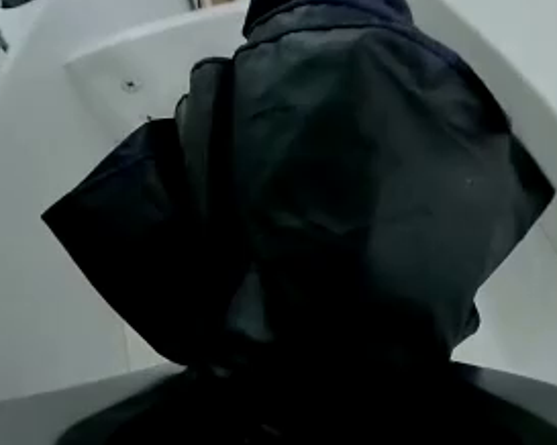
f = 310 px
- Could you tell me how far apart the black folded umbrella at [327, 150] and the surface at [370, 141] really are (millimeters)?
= 12
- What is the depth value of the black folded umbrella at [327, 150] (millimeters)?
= 81
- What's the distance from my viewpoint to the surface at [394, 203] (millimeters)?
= 79
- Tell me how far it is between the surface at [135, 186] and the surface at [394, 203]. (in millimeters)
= 79
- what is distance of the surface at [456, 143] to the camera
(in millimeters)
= 79
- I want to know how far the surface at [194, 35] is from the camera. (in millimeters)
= 175
